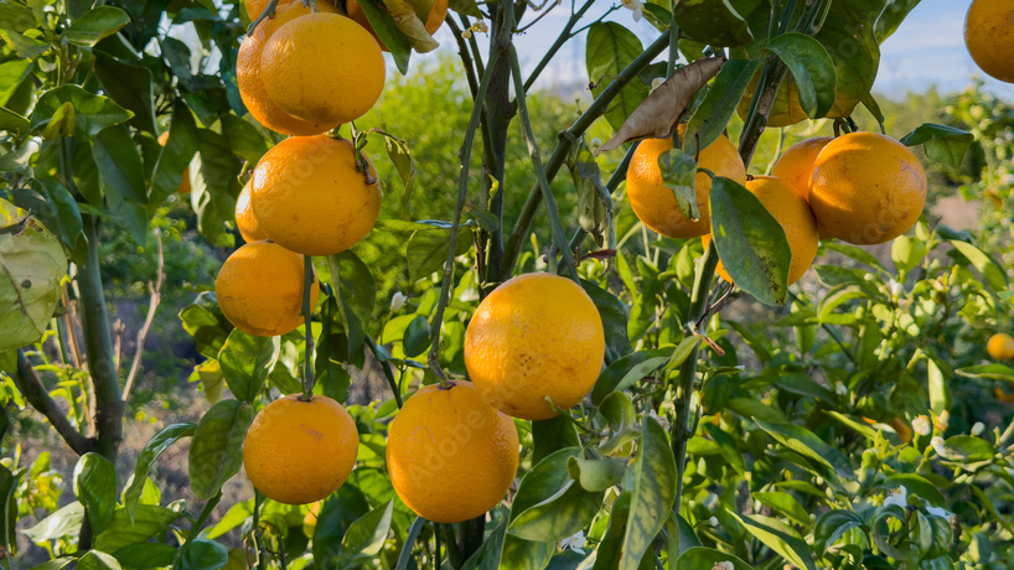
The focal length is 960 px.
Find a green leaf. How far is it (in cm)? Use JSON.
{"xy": [750, 242], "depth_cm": 47.2}
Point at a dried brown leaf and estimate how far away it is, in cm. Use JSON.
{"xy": [665, 104], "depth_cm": 49.7}
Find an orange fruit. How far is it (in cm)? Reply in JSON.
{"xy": [534, 346], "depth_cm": 47.0}
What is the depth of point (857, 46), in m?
0.599
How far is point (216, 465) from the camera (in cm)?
70.3
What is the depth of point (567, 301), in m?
0.481
